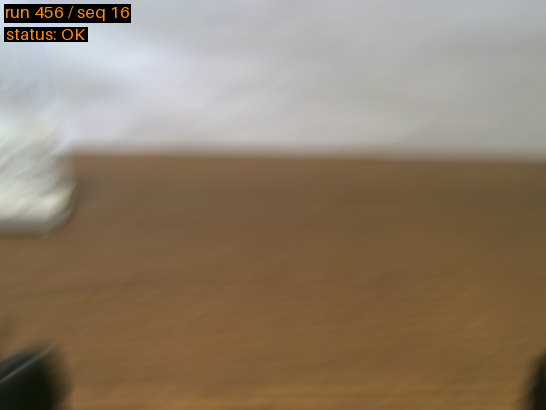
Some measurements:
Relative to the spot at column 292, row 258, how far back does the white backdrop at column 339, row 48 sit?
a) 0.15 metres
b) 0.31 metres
a)
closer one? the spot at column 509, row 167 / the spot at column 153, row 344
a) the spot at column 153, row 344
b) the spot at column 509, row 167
a)
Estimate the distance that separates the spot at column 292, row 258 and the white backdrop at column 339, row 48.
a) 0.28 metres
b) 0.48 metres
a)
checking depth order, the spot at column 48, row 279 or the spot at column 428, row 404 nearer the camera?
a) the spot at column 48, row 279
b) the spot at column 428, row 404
b)
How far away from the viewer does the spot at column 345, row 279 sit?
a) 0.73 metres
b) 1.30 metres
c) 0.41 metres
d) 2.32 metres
c)
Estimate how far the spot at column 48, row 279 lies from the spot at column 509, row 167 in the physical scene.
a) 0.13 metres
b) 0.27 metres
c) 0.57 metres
c)
